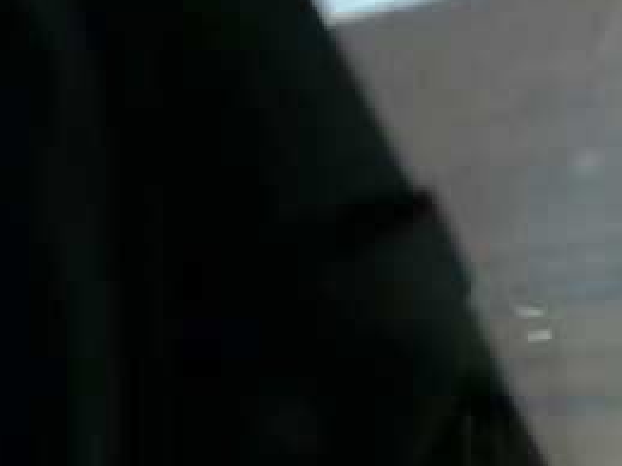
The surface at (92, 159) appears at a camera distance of 13.0 centimetres.
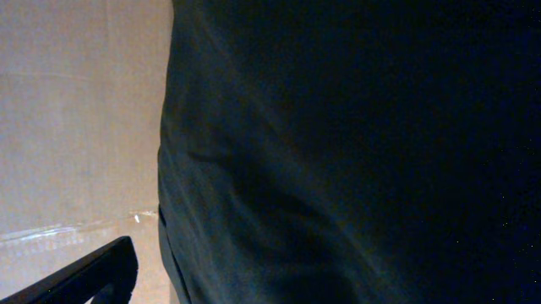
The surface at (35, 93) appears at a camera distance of 28.0 centimetres.
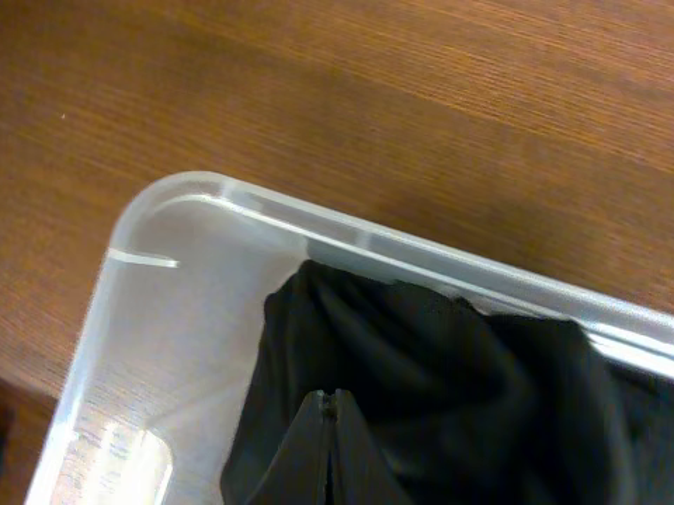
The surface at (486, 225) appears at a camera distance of 24.9 centimetres.
